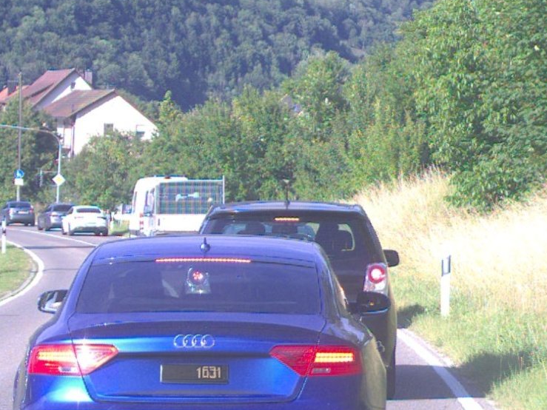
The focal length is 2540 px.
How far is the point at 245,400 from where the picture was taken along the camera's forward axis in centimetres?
1157

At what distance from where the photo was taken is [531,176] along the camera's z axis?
63291mm

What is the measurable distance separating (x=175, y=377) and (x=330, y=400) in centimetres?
72

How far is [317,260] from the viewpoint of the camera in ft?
40.4

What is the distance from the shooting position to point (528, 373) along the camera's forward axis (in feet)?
72.0

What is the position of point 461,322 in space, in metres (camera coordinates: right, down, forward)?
(2.40, 1.48, 32.31)

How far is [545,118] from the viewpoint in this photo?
5781 centimetres

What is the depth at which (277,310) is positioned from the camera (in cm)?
1161

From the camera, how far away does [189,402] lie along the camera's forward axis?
1156 cm

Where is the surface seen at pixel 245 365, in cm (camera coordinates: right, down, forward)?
(-13, 73, 1156)

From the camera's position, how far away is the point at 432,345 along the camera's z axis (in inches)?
1146

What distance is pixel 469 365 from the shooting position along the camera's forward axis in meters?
25.7

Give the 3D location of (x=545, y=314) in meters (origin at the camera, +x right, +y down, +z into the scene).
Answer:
(3.17, 1.26, 29.46)
